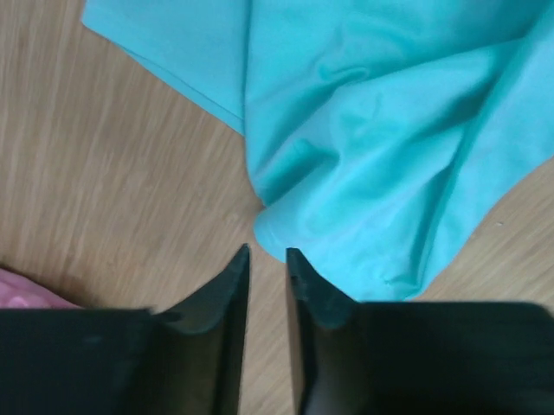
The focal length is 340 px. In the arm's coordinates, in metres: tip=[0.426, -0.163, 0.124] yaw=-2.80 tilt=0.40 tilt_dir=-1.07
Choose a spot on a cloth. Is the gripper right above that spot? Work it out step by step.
Cloth: pixel (389, 117)
Where the gripper would land: (280, 174)
Gap right in the picture ≈ 0.065 m
Gap up in the picture ≈ 0.040 m
Picture right, in the arm's axes = (cos(yaw), sin(yaw)) = (cos(-2.80), sin(-2.80)) = (-0.942, -0.335)
Picture up, in the arm's axes = (-sin(yaw), cos(yaw)) = (0.335, -0.942)
Move = gap right · picture right + gap up · picture up = 0.065 · (-0.942, -0.335) + 0.040 · (0.335, -0.942) = (-0.048, -0.059) m
New position = tip + move = (0.426, -0.163) + (-0.048, -0.059) = (0.378, -0.222) m
Distance to move = √((-0.048)² + (-0.059)²) = 0.076 m
Lined up (within 0.02 m)? 0.076 ≥ 0.02, so no
